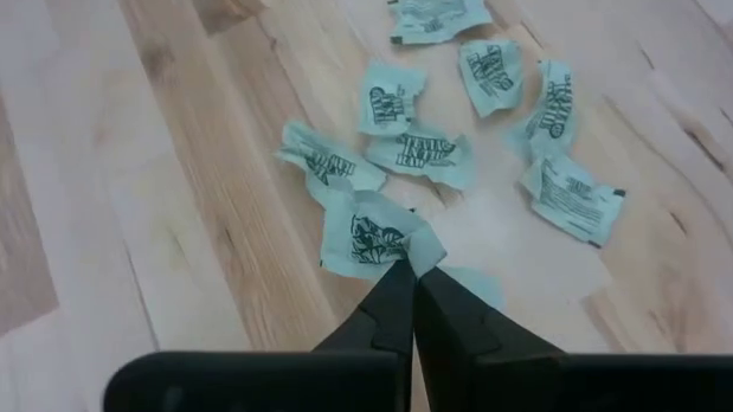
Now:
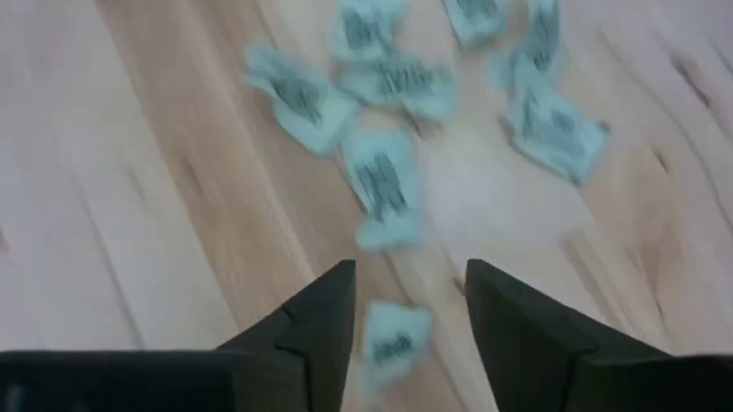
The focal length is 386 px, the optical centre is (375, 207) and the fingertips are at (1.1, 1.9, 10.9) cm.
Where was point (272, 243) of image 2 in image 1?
[302, 302]
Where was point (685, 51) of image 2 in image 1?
[693, 118]
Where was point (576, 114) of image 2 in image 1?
[591, 179]
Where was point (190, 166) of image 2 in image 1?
[228, 234]
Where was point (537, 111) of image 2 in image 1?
[553, 178]
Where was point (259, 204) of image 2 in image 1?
[291, 268]
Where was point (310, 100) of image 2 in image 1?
[339, 171]
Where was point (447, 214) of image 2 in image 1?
[469, 274]
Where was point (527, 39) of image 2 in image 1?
[542, 111]
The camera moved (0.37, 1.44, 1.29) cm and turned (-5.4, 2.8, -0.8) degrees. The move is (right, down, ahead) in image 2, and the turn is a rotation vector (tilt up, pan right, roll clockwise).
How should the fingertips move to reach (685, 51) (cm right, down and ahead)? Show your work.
Same point in image 1: (693, 118)
Lens distortion: small
With the camera's turn undone = (693, 118) rotated by (5.4, -2.8, 0.8) degrees = (671, 87)
Parallax in y = 87 − 51 = 36 px
Pixels from centre = 87 − 207 = -120 px
Depth = (focal length × move down − pixels from centre × move ahead) ÷ parallax = (386 × 1.44 − (-120) × 1.29) ÷ 36 = (555.84 − (-154.8)) ÷ 36 = 710.64 ÷ 36 = 19.7 cm
Right of the camera ≈ 16.0 cm
Down from the camera ≈ -8.1 cm
Offset = (right, down, depth) − fingertips = (16.0, -8.1, 19.7) − (1.1, 1.9, 10.9) = (14.9, -10.0, 8.8) cm
Would closing now pinch that exact spot? no
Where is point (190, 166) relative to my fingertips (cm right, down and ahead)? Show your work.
Same point in image 1: (228, 234)
Lens distortion: small
With the camera's turn undone = (228, 234) rotated by (5.4, -2.8, 0.8) degrees = (206, 196)
Parallax in y = 196 − 166 = 30 px
Pixels from centre = 196 − 207 = -11 px
Depth = (focal length × move down − pixels from centre × move ahead) ÷ parallax = (386 × 1.44 − (-11) × 1.29) ÷ 30 = (555.84 − (-14.19)) ÷ 30 = 570.03 ÷ 30 = 19.0 cm
Right of the camera = (x − centre x) × depth ÷ focal length = (190 − 375) × 19.0 ÷ 386 = -9.1 cm
Down from the camera = (y − centre y) × depth ÷ focal length = (166 − 207) × 19.0 ÷ 386 = -2.0 cm
Offset = (right, down, depth) − fingertips = (-9.1, -2.0, 19.0) − (1.1, 1.9, 10.9) = (-10.2, -3.9, 8.1) cm
Would closing now pinch that exact spot? no
